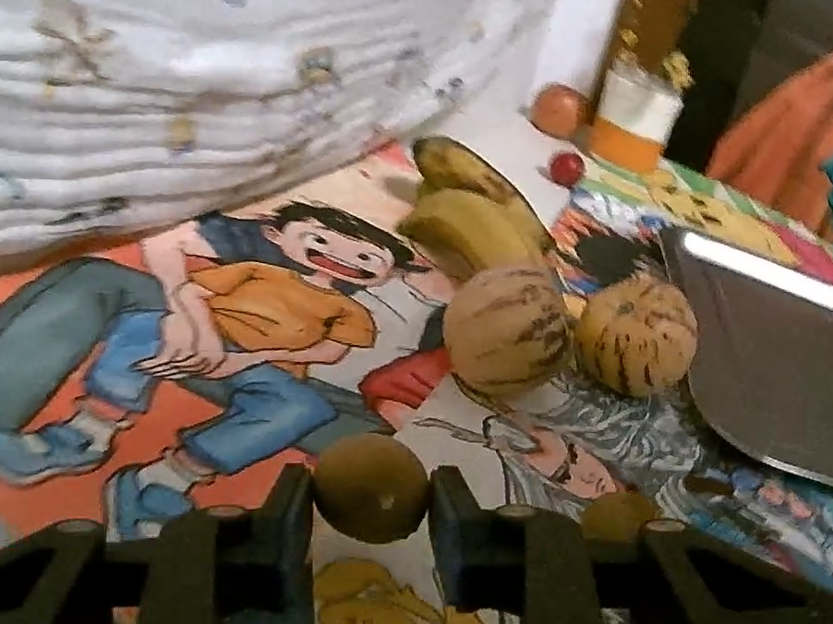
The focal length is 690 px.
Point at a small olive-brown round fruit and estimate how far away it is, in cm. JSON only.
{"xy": [370, 490], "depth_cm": 13.0}
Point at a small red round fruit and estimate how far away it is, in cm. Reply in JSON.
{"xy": [565, 165], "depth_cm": 56.4}
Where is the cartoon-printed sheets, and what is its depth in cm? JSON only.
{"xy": [215, 350], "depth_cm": 24.7}
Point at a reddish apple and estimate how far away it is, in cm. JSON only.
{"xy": [562, 108], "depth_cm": 70.6}
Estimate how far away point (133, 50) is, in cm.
20.9
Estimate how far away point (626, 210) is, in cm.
54.9
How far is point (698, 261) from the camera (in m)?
0.49
